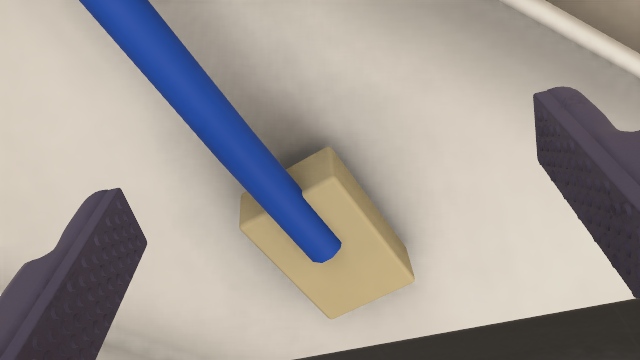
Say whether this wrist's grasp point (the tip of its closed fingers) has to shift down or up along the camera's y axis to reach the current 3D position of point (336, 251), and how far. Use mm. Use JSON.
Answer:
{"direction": "down", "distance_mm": 30}

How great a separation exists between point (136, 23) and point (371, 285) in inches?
5.58

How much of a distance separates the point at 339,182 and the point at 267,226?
0.110ft

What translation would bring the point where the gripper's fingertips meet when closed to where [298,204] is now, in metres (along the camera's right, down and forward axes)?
(-0.009, 0.011, 0.054)

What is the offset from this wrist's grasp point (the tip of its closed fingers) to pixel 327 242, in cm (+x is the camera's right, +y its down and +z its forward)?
(0.1, 2.6, 6.6)

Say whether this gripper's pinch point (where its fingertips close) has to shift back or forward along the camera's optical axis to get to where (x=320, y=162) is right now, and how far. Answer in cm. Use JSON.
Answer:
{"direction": "forward", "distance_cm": 6.3}

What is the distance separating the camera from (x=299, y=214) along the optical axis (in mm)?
208

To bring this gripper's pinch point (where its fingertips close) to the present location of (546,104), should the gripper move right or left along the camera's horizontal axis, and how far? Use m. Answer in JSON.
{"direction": "right", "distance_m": 0.052}

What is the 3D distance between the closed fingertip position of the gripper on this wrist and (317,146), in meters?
0.083

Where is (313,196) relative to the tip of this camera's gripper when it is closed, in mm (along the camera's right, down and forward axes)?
(-4, 8, 57)

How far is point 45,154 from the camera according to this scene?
237 mm

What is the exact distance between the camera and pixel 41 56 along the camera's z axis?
0.707 feet

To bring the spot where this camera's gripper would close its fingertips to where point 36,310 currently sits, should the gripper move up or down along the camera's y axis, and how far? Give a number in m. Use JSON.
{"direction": "down", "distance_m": 0.028}

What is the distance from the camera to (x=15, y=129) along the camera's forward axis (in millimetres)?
231

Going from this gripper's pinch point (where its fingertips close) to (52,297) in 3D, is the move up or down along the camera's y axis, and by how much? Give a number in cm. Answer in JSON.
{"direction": "down", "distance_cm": 2.6}

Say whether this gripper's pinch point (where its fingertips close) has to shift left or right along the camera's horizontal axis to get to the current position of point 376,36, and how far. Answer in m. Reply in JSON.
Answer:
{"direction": "right", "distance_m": 0.020}

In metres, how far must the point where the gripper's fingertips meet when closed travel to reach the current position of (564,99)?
0.062

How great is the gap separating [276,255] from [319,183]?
0.128ft

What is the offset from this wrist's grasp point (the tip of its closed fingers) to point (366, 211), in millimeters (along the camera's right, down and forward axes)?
(17, 14, 70)

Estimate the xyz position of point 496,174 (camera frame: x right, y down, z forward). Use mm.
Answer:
(76, -2, 241)
